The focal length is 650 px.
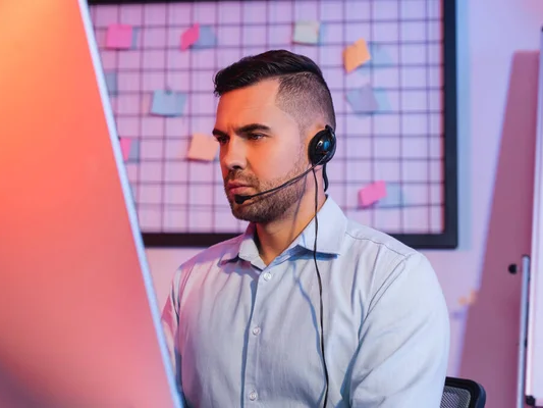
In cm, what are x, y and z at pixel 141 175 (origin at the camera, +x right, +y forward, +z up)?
(-43, 215, 9)

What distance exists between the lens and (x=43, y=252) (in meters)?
0.47

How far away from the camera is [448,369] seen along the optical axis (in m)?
1.95

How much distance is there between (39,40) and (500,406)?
6.04 feet

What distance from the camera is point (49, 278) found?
1.59 feet

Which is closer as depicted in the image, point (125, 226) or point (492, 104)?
point (125, 226)

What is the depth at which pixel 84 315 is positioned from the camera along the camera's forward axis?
0.49m

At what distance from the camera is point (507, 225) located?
1.95m

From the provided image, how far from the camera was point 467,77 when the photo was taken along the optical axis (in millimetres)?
1995

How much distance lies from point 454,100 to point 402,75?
0.58ft

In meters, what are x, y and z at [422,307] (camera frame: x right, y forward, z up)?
(0.26, 1.11, -0.18)

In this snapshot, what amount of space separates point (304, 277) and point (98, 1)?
1.43 metres

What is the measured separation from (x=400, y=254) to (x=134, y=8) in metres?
1.44

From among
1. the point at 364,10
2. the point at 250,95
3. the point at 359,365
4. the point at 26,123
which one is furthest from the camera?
the point at 364,10

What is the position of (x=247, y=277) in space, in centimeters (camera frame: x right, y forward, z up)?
(-5, 133, -15)

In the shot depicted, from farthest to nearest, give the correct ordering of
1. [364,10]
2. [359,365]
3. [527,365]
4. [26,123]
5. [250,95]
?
[364,10], [527,365], [250,95], [359,365], [26,123]

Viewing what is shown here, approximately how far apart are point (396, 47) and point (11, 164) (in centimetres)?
174

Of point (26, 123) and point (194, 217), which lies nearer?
point (26, 123)

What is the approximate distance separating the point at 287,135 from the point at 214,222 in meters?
0.86

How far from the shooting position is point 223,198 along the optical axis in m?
2.09

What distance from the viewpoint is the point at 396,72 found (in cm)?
202

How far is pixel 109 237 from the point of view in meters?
0.45

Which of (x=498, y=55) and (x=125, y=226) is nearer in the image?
(x=125, y=226)
